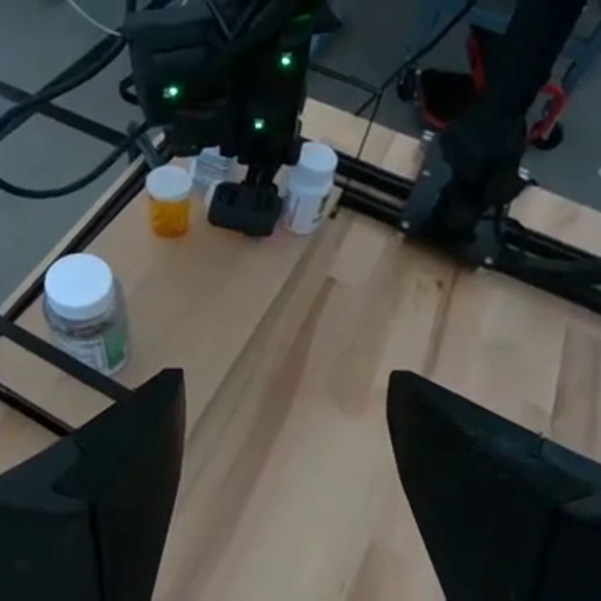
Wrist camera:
Is the white cap located at 80,291 small enough across to fit a 9 centimetres opening?
=> yes
